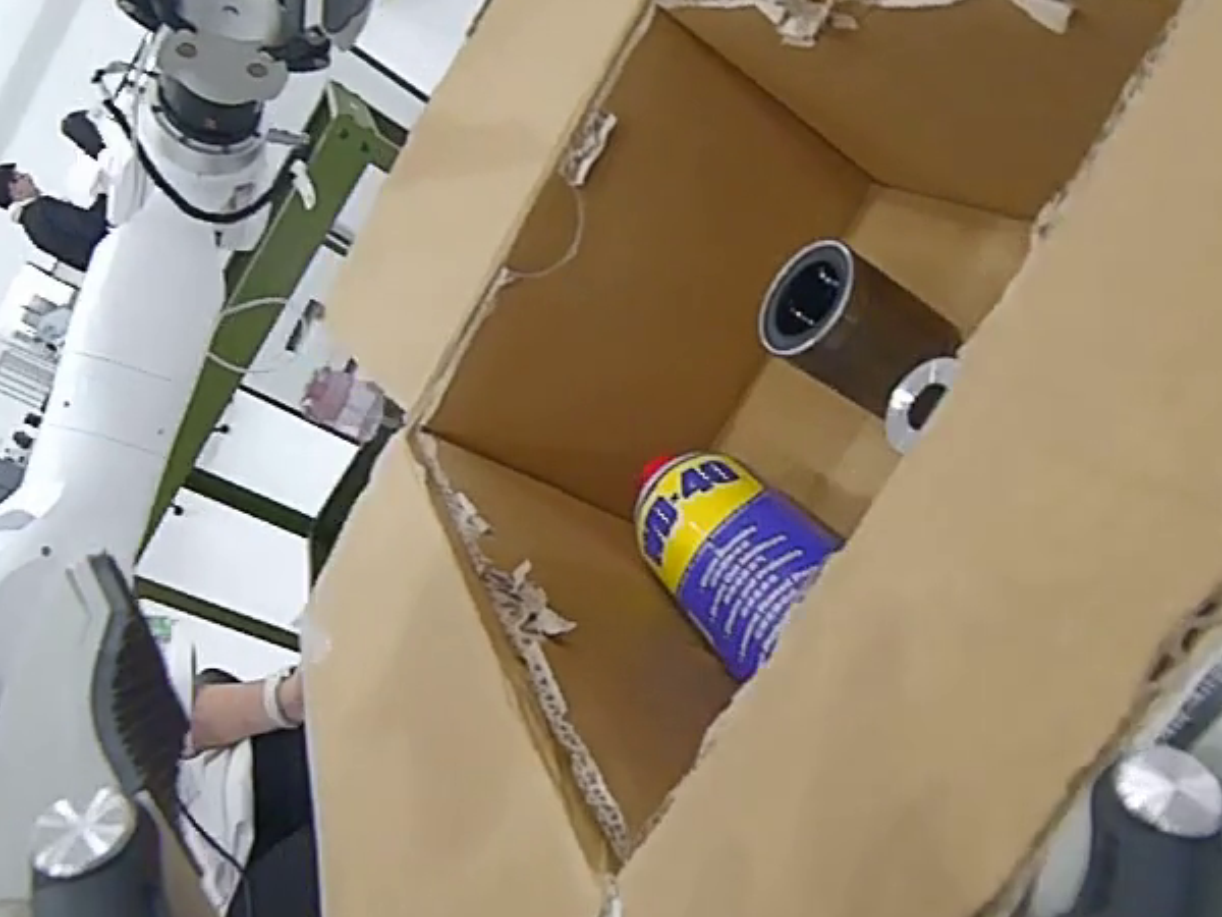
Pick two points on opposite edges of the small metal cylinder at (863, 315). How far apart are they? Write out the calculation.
Physical span ≈ 4.8 cm
Edges: (817, 378), (890, 280)
Span in pixels = √((890 - 817)² + (378 - 280)²) = 122 px
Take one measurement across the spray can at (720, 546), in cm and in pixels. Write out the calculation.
Physical span ≈ 5.9 cm
Edges: (676, 599), (770, 489)
Span in pixels = √((770 - 676)² + (599 - 489)²) = 145 px
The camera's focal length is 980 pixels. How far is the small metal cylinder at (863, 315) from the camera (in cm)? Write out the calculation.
Depth = focal length × physical span / span in pixels = 980 × 4.8 / 122 = 38.6 cm
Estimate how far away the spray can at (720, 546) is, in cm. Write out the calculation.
Depth = focal length × physical span / span in pixels = 980 × 5.9 / 145 = 39.9 cm
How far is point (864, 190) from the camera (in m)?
0.508
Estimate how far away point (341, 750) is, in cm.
37.2
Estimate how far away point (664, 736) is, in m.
0.301
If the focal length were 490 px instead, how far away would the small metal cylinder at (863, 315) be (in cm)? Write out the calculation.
Depth = focal length × physical span / span in pixels = 490 × 4.8 / 122 = 19.3 cm
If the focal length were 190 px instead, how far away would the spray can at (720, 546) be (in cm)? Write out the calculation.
Depth = focal length × physical span / span in pixels = 190 × 5.9 / 145 = 7.7 cm
